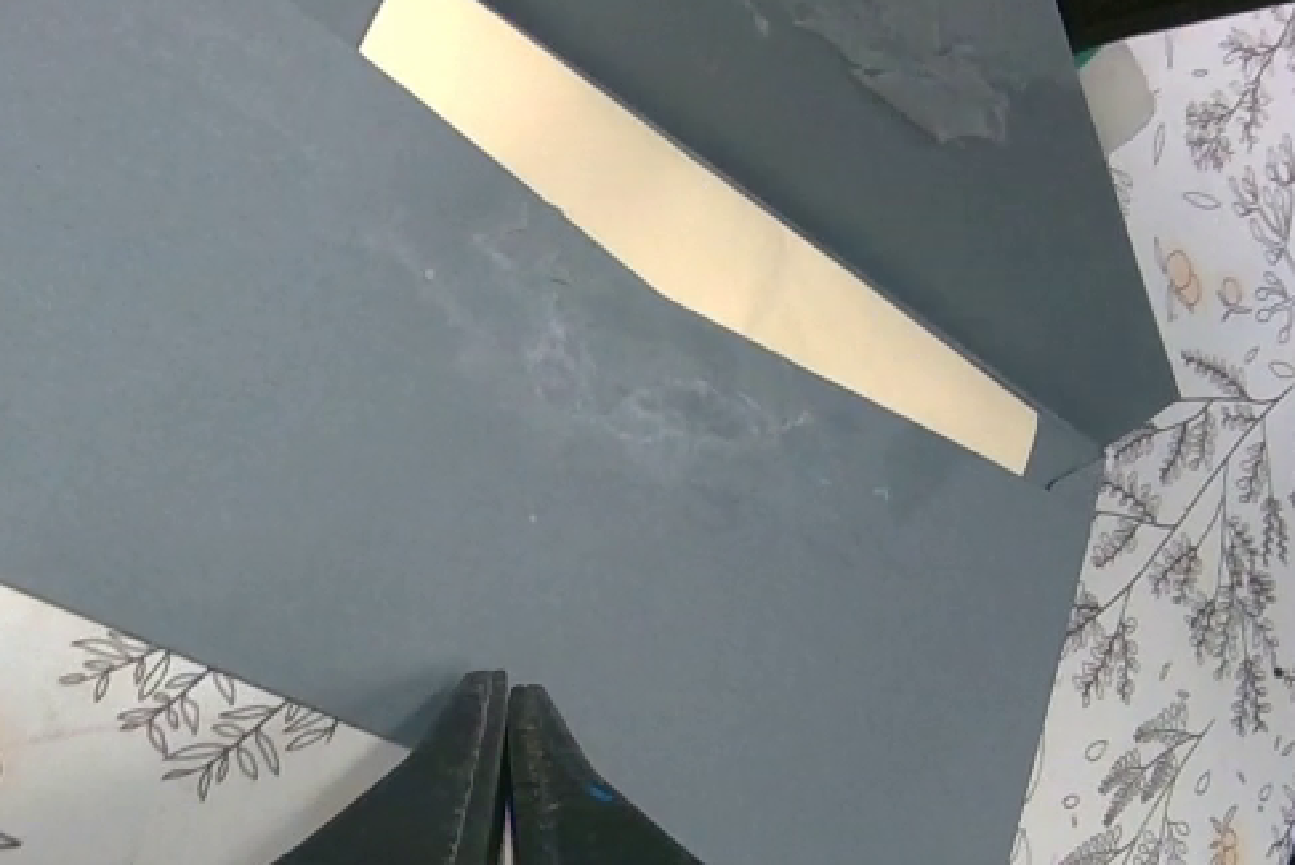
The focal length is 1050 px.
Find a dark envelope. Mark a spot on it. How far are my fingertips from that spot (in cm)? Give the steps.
Where the fingertips would meet: at (506, 703), depth ≈ 14.9 cm
Dark envelope: at (120, 302), depth ≈ 13.4 cm
Ahead = object depth - fingertip depth = 13.4 - 14.9 = -1.5 cm
Right of the fingertips ≈ -5.0 cm
Down from the fingertips ≈ -5.3 cm
Distance = √(ahead² + right² + down²) = √((-1.5)² + (-5.0)² + (-5.3)²) = 7.4 cm
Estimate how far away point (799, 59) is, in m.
0.16
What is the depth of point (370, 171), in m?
0.15
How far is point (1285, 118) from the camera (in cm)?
26.4
